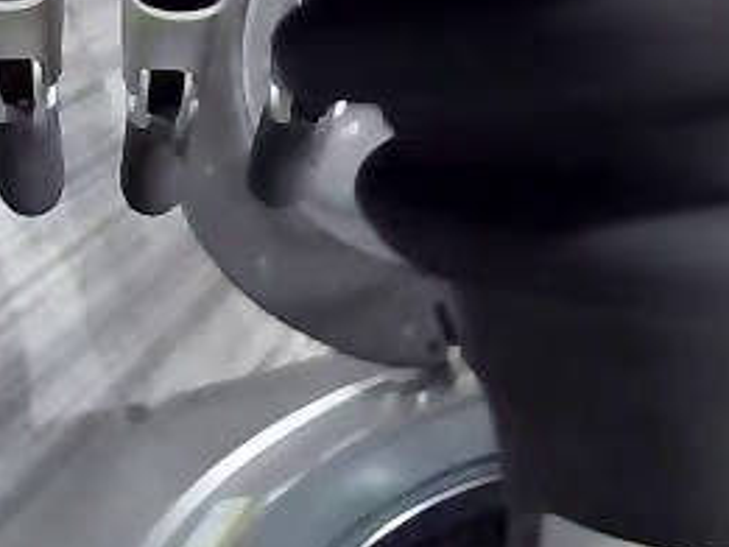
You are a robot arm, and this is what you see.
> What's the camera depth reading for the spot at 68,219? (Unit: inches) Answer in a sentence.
I'd say 36.0 inches.
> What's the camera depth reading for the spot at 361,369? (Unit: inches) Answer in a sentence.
I'd say 30.0 inches.
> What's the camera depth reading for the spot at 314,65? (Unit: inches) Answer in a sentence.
I'd say 2.8 inches.
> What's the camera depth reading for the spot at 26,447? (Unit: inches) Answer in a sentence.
I'd say 31.2 inches.
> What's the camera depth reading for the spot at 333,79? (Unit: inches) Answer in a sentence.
I'd say 2.8 inches.
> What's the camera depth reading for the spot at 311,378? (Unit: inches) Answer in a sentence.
I'd say 31.0 inches.
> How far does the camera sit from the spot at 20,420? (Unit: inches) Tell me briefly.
Estimated at 31.4 inches.
